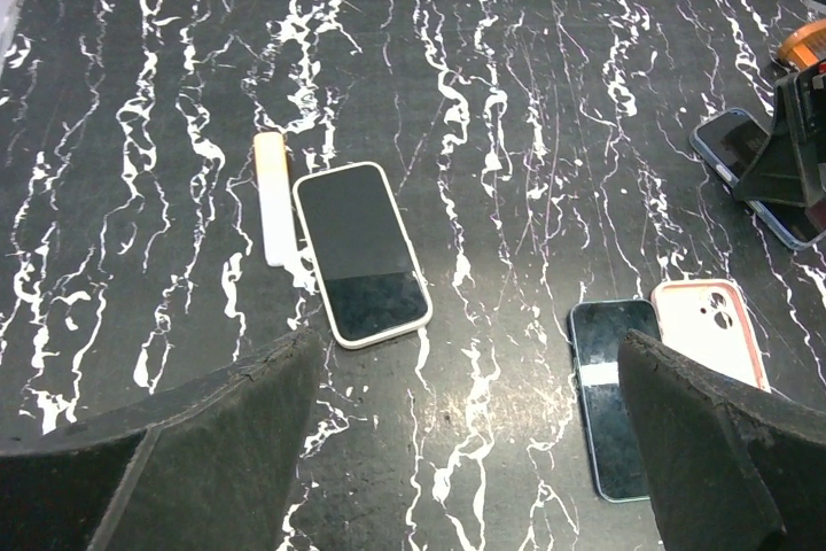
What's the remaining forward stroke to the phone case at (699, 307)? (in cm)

About 16.3 centimeters

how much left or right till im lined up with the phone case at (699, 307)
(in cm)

Right: 18.7 centimeters

